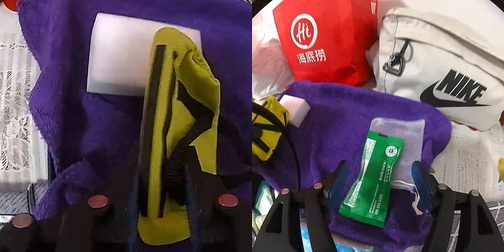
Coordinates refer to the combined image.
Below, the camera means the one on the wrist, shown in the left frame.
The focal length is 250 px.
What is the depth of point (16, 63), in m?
0.17
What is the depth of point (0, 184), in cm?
13.3
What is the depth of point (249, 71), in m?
0.24
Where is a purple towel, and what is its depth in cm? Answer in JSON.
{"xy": [101, 116], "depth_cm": 17.0}
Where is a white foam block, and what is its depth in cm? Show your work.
Location: (116, 56)
Edges: (138, 96), (149, 20)
Size in pixels = √((149 − 138)² + (96 − 20)²) = 77 px
True size ≈ 5.4 cm
Distance = focal length × true size / size in pixels = 250 × 5.4 / 77 = 17.5 cm
